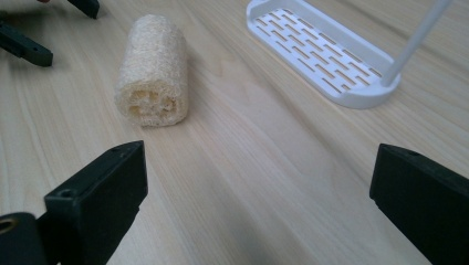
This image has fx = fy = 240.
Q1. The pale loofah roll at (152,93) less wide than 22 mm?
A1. No.

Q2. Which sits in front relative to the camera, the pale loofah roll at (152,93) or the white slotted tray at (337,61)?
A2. The pale loofah roll.

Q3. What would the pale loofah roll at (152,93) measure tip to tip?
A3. 90 mm.

